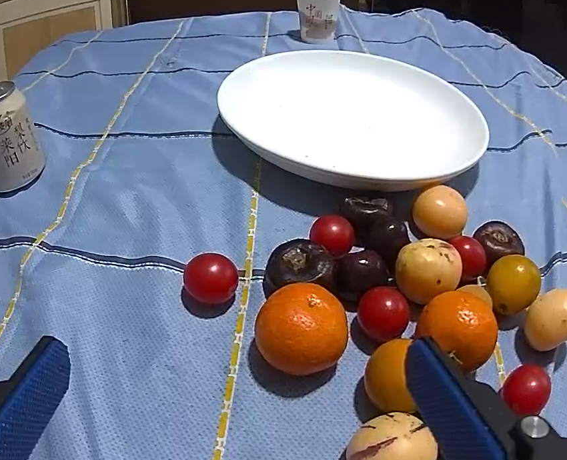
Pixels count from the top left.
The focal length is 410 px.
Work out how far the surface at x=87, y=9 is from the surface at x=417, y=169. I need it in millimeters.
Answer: They're about 1343 millimeters apart.
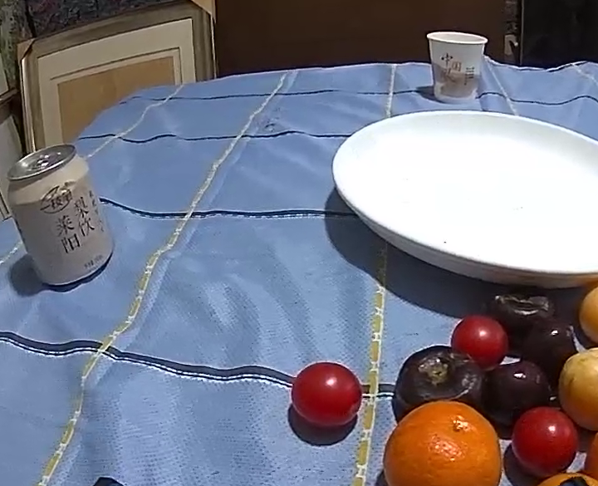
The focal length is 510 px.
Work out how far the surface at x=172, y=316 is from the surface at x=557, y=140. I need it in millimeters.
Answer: They're about 363 millimeters apart.
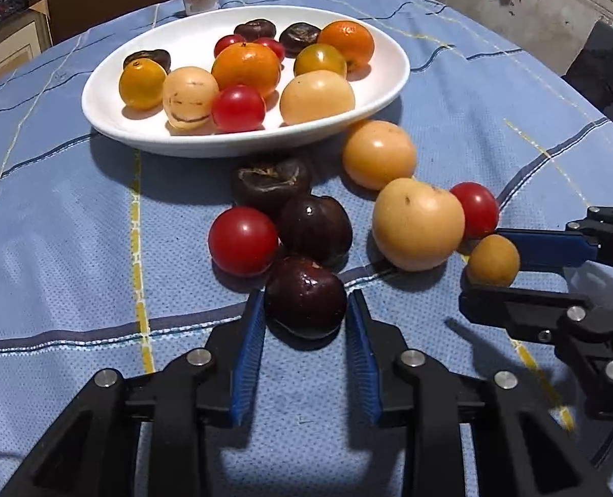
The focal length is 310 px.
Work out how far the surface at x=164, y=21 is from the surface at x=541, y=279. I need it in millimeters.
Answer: They're about 556 millimeters apart.
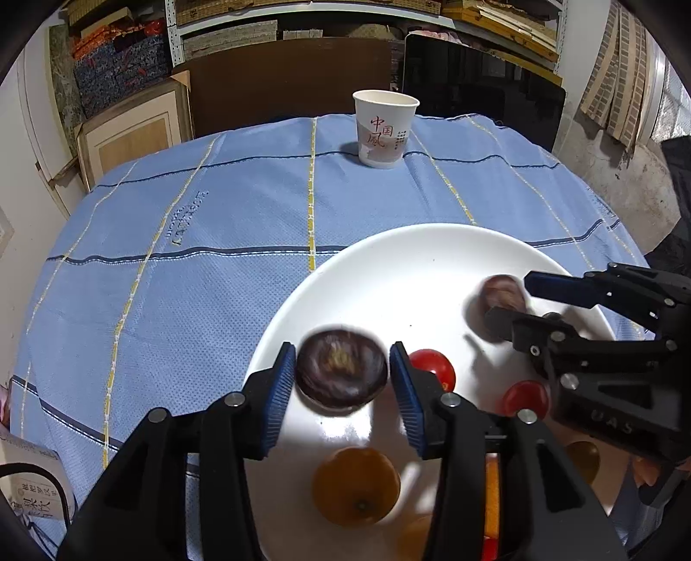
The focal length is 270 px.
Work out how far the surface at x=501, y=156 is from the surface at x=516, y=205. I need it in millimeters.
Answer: They're about 130 millimeters apart.
